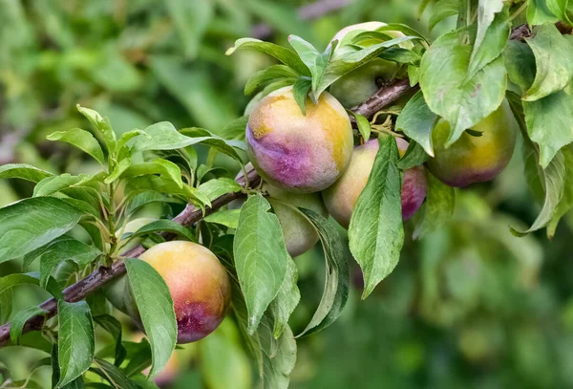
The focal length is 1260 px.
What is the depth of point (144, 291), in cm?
54.0
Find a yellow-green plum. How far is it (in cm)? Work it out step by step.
Pixel: (299, 141)
Edge pixels: (247, 124), (350, 158)
Size in pixels = sqrt((350 - 247)**2 + (158 - 124)**2) = 108 px
Actual size ~ 4.9 cm
Distance from the camera = focal length * actual size / size in pixels = 1260 * 4.9 / 108 = 57.2 cm
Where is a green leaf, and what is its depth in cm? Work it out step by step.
Pixel: (377, 220)
Edge pixels: (366, 296), (389, 136)
Size in pixels = sqrt((389 - 366)**2 + (296 - 136)**2) = 162 px
Actual size ~ 7.2 cm
Distance from the camera = focal length * actual size / size in pixels = 1260 * 7.2 / 162 = 56.0 cm
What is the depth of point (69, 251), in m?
0.557
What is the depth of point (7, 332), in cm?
57.2
